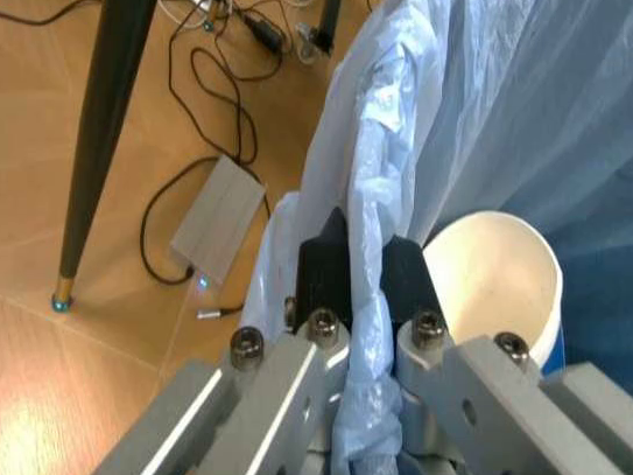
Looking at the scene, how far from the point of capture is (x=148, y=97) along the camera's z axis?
99.2 centimetres

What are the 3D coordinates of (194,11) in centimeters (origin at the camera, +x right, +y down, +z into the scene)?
(-38.2, -53.1, 117.9)

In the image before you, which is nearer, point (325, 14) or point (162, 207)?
point (162, 207)

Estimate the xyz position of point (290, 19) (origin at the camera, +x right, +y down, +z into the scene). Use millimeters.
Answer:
(-93, -601, 1382)

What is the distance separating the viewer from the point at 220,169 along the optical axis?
0.96 metres

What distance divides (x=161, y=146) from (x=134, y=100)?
0.12 meters

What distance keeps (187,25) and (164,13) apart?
0.213 feet

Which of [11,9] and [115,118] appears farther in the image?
[11,9]

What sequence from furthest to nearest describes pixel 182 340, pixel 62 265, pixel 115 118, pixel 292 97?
pixel 292 97
pixel 182 340
pixel 62 265
pixel 115 118

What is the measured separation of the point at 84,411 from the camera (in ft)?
2.24

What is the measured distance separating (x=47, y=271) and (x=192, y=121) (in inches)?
17.60

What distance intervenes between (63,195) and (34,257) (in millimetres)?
116

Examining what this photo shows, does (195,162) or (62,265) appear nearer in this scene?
(62,265)

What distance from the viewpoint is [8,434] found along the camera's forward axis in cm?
62.6

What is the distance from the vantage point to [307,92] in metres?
1.30

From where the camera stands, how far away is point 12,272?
0.71 m

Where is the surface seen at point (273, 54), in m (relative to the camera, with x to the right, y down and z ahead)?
(-0.146, -0.469, 1.288)

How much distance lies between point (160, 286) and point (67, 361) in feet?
0.64

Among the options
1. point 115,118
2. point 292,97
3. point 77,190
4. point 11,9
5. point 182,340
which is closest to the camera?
point 115,118

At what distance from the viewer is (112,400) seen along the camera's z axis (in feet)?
2.32

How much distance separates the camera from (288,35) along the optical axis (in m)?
1.35

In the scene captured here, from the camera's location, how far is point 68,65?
917 mm

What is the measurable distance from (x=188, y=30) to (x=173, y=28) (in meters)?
0.04
